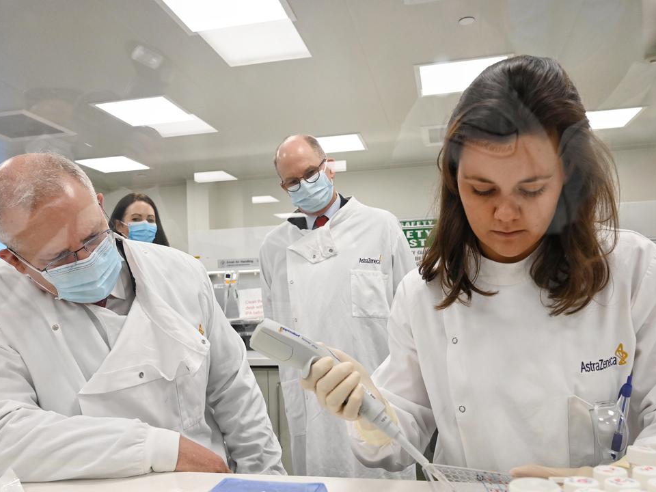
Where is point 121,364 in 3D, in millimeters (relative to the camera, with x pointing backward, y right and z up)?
(-1208, -510, -292)

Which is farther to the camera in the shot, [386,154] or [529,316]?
[386,154]

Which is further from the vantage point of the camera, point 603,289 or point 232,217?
point 232,217

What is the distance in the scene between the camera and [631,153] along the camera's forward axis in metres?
1.29

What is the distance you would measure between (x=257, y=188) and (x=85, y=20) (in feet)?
2.22

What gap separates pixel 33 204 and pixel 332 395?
2.82 feet

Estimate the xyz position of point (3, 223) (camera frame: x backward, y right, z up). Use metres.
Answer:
(-1.21, -0.81, 0.06)

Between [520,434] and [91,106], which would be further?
[91,106]

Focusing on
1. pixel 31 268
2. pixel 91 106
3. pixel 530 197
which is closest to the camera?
pixel 530 197

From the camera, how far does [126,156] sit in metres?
1.54

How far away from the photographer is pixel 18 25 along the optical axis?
1.38 metres

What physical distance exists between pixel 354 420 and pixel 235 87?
3.22 feet

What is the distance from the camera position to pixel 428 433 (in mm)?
1074

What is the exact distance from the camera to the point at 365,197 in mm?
1429

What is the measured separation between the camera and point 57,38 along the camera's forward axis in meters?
1.41

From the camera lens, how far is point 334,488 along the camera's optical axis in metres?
0.87

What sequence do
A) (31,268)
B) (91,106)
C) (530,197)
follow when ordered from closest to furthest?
(530,197) < (31,268) < (91,106)

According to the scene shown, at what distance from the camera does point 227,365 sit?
4.69 feet

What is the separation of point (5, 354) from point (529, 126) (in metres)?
1.22

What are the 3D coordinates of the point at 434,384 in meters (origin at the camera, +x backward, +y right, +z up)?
(-1.03, 0.22, -0.29)

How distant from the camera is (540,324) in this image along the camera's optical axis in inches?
38.3

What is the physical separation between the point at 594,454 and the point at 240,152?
1.14m

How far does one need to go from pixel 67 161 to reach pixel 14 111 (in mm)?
296
